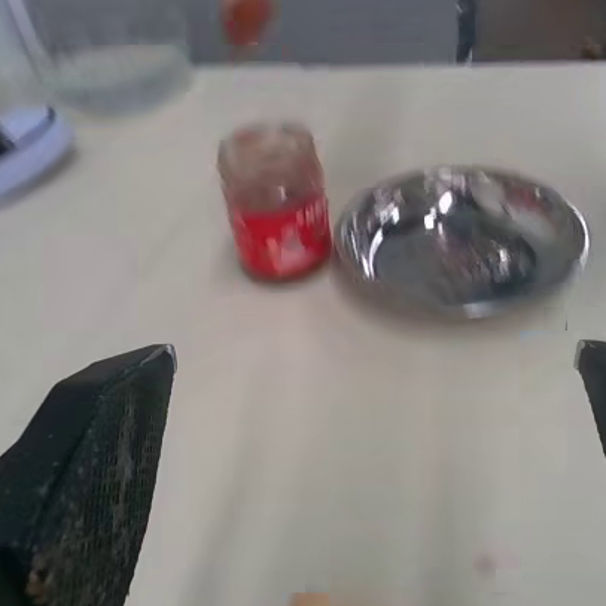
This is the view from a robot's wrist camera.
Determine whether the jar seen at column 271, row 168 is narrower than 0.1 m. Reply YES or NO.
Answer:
YES
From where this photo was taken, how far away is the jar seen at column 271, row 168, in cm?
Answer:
33.1 cm
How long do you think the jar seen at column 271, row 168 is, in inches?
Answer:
3.6 in
